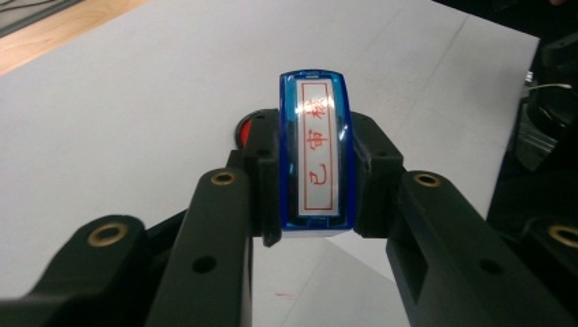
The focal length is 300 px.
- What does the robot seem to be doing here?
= It seems to be using a gripper to hold a stamp over a white surface.
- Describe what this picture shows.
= A black gripper holds a blue stamp with red characters on its label above a white surface, with a wooden edge in one corner and dark clutter off to the side.
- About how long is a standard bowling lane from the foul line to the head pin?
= It is 60 feet long, or about 18.3 metres.
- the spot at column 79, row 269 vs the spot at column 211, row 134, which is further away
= spot at column 211, row 134
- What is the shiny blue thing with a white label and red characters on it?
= A self-inking stamp
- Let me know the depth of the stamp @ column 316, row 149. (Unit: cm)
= 9.9
